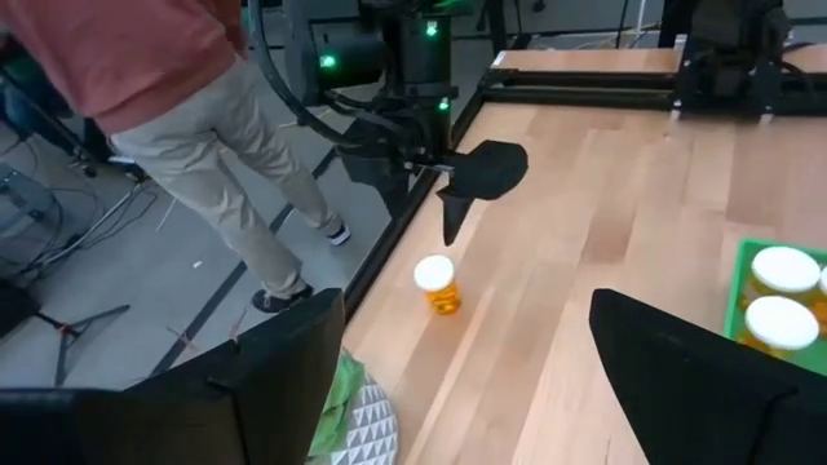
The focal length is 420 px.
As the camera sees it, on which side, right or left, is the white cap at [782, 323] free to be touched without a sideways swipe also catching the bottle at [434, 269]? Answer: Right
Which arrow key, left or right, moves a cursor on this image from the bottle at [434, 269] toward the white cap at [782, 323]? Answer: Right
